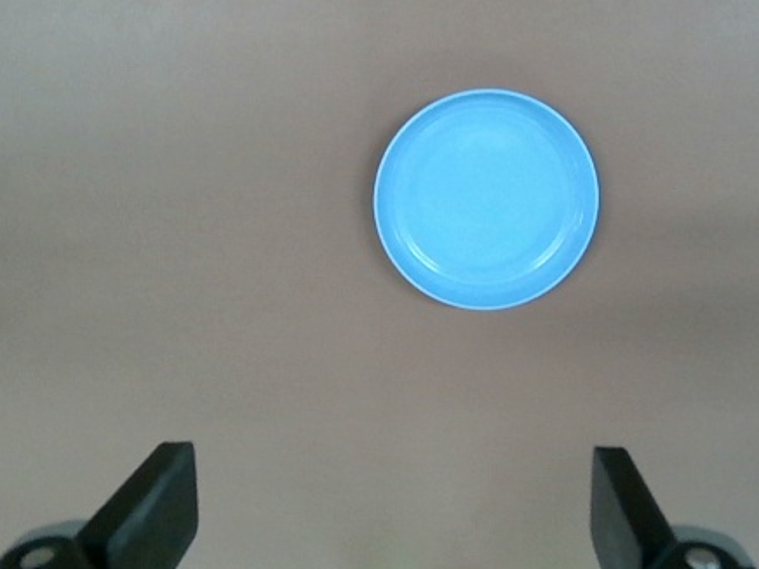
Input: check: width of the plate at [484, 183] < 50 centimetres? Answer yes or no.
Output: yes
Input: How far from the camera would you say the plate at [484, 183] is? Round it.
Output: around 61 centimetres
